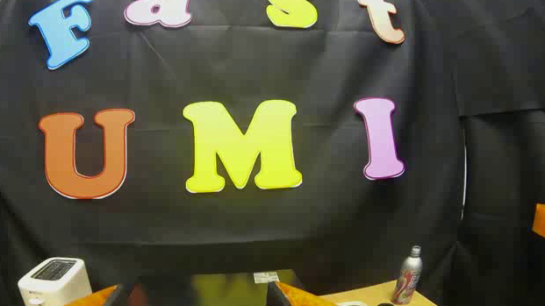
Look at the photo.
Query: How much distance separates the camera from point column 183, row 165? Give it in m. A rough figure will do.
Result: 0.72 metres.
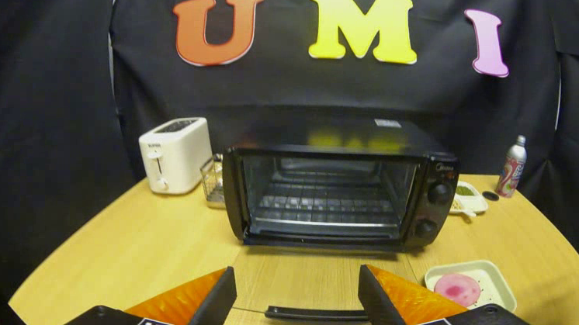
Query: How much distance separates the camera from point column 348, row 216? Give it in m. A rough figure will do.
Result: 0.39 metres.
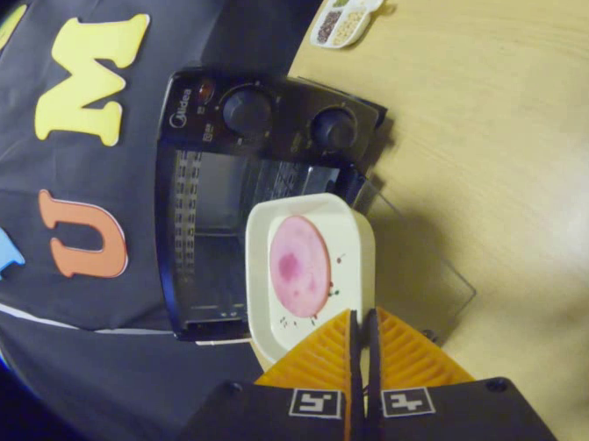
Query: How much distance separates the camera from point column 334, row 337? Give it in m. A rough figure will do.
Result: 0.12 metres.
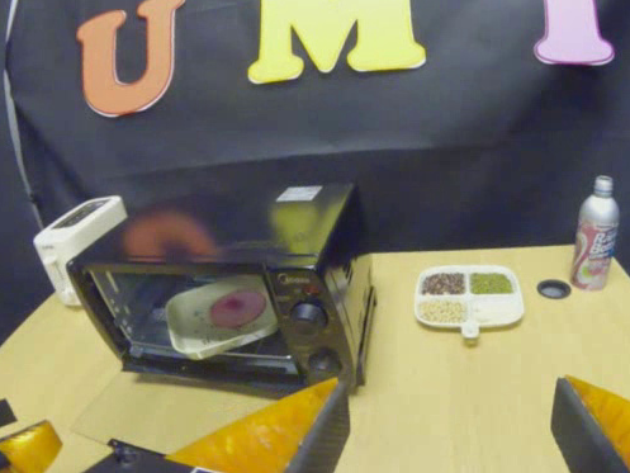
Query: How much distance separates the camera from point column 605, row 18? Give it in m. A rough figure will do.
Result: 0.50 metres.
